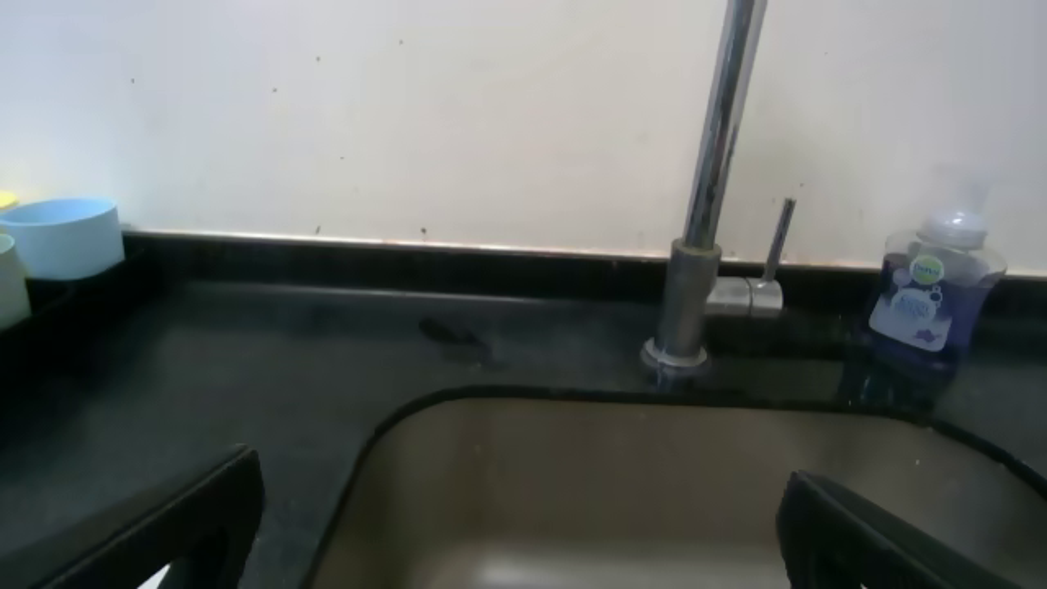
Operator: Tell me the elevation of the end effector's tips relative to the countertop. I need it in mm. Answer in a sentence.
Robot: The tips are 167 mm up.
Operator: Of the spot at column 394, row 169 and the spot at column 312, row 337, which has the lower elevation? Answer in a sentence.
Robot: The spot at column 312, row 337 is lower.
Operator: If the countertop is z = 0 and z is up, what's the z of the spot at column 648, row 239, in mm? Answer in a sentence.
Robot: Its height is 61 mm.
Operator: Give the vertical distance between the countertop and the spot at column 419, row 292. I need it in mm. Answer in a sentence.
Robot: It's 0 mm up.
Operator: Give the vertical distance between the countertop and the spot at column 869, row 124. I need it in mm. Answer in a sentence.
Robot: Its height is 174 mm.
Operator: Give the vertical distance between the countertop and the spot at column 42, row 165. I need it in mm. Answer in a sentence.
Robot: It's 101 mm up.
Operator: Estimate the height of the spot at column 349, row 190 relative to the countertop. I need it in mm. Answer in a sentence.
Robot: It's 93 mm up.
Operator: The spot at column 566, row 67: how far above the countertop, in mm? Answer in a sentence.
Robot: It's 207 mm up.
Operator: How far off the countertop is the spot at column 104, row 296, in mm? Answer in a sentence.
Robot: It's 24 mm up.
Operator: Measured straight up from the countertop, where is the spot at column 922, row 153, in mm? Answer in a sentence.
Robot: Its height is 152 mm.
